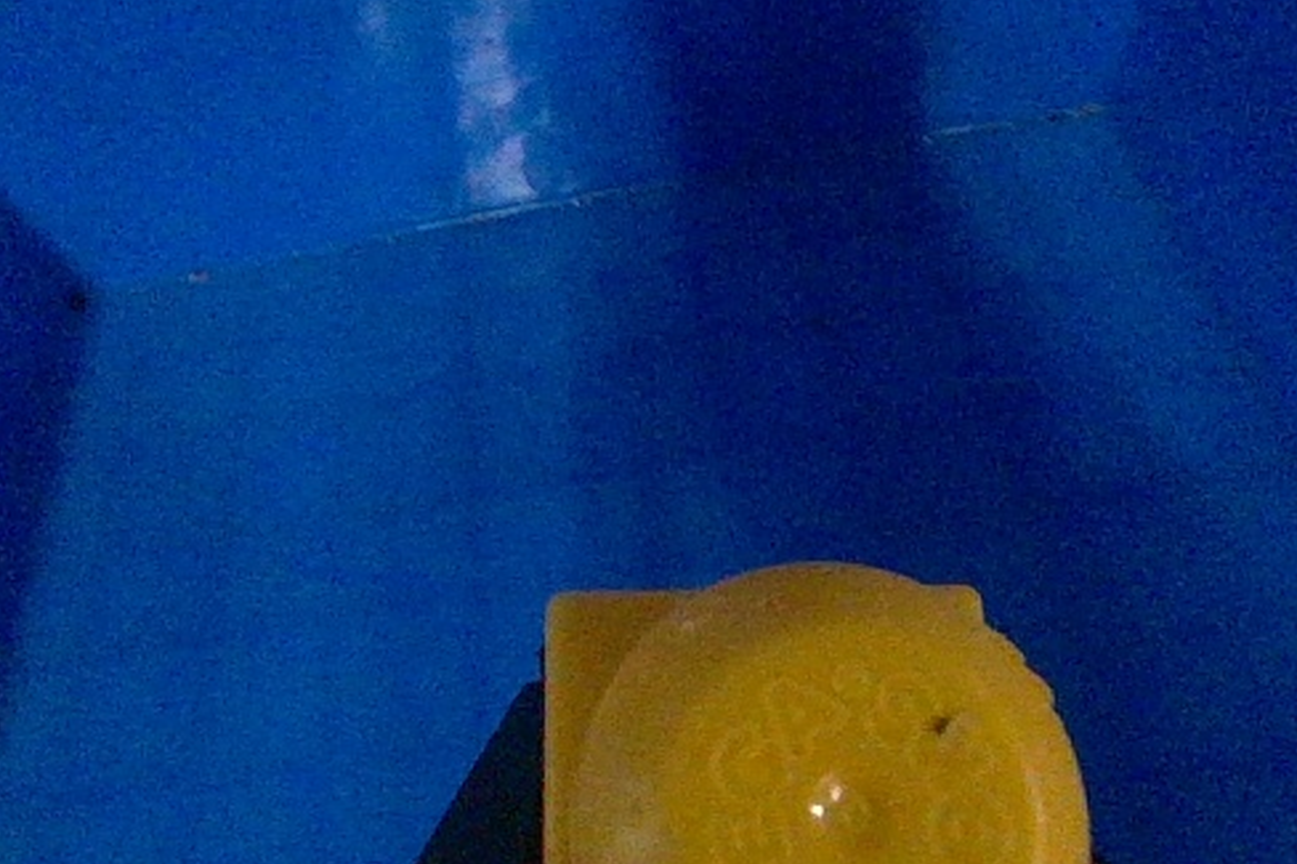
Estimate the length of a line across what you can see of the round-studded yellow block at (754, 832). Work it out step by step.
True size ≈ 3.0 cm
Opposite edges: (572, 832), (1088, 832)
Size in the image = 1088 − 572 = 516 px
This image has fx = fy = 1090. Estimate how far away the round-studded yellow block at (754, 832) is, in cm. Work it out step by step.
Depth = focal length × true size / size in the image = 1090 × 3.0 / 516 = 6.3 cm
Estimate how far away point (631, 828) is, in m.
0.064
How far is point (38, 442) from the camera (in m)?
0.305
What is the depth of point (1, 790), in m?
0.258
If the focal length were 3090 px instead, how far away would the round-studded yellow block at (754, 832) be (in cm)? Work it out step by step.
Depth = focal length × true size / size in the image = 3090 × 3.0 / 516 = 18.0 cm
